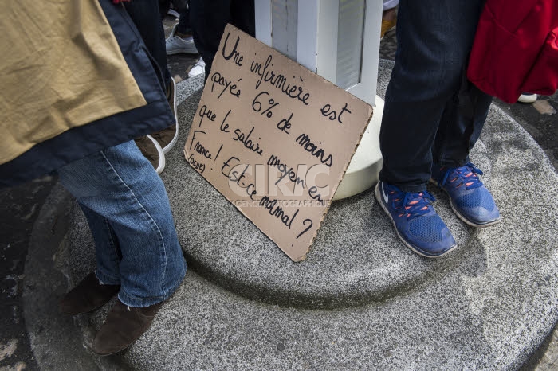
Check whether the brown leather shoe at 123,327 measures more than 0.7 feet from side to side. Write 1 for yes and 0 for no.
0

